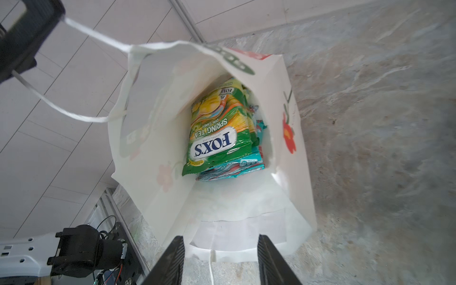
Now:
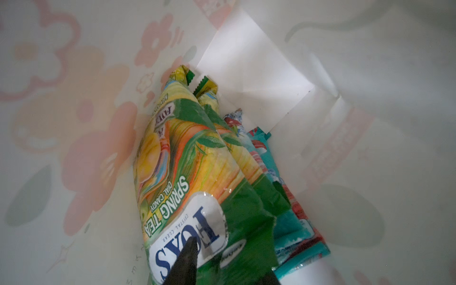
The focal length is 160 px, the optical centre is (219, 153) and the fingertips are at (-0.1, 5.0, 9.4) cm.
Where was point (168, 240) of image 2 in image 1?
[205, 141]
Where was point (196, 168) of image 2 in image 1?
[233, 118]
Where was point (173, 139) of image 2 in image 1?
[227, 103]
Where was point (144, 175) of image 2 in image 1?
[204, 111]
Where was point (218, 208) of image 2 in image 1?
[235, 134]
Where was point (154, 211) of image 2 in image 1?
[203, 128]
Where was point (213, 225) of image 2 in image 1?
[230, 139]
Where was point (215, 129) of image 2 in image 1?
[245, 108]
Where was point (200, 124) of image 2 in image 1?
[241, 103]
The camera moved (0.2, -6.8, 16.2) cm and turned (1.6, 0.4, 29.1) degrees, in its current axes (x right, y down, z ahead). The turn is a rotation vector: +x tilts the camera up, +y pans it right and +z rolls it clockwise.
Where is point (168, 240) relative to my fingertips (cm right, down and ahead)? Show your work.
Match in image 1: (205, 141)
Lens distortion: small, but non-square pixels can throw off triangulation
Depth by eye: about 11.2 cm
Right of the camera: about -3.5 cm
Down from the camera: about 5.7 cm
From the fingertips = (right, down, depth) - fingertips = (-3.5, 5.7, 11.2) - (-0.1, 5.0, 9.4) = (-3.4, 0.7, 1.8) cm
Between the fingers? maybe
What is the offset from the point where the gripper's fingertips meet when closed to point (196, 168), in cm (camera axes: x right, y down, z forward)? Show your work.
Match in image 1: (233, 118)
Lens distortion: small, but non-square pixels can throw off triangulation
Depth by eye: about 11.0 cm
Right of the camera = (x - centre x) * depth / focal length = (196 - 219) * 11.0 / 160 = -1.6 cm
Down from the camera = (y - centre y) * depth / focal length = (168 - 153) * 11.0 / 160 = 1.0 cm
From the fingertips = (right, down, depth) - fingertips = (-1.6, 1.0, 11.0) - (-0.1, 5.0, 9.4) = (-1.5, -4.0, 1.6) cm
Between the fingers? no
